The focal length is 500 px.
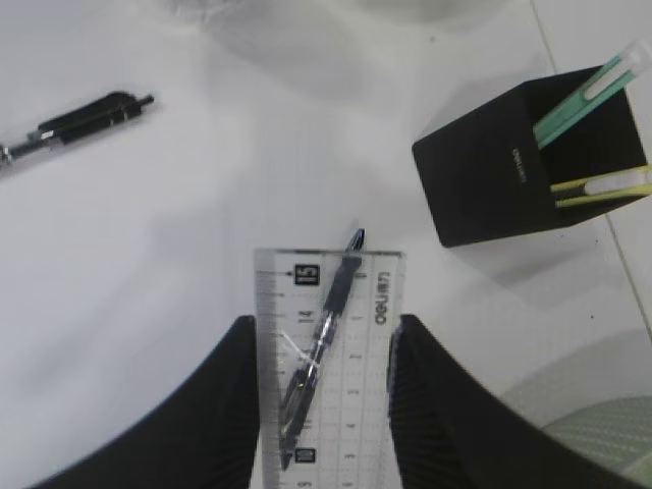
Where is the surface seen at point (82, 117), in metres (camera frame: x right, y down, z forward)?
(-0.125, -0.055, 0.257)

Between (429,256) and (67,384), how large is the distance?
0.723ft

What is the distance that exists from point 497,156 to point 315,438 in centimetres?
20.1

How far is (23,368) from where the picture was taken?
23.9 centimetres

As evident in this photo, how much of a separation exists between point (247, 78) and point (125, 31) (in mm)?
70

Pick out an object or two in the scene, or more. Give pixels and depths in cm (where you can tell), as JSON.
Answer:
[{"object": "clear ruler", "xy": [372, 351]}, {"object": "pen holder", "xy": [509, 173], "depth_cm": 26.7}, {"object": "black pen", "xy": [336, 295], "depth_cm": 10.0}]

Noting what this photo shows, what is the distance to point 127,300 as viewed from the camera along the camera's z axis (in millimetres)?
260

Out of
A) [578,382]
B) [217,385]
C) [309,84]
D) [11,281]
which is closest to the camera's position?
[217,385]

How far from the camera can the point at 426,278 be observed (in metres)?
0.330

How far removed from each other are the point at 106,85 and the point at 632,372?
414 millimetres

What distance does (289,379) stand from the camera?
0.109m

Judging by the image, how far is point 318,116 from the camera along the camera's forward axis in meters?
0.318

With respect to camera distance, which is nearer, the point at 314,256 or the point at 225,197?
the point at 314,256

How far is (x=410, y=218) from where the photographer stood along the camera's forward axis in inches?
13.08

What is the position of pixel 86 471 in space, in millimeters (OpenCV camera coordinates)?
(-30, 31, 63)

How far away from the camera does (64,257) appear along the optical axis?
253 millimetres

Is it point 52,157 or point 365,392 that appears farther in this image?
point 52,157

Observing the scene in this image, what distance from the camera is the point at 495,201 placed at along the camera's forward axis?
11.08 inches
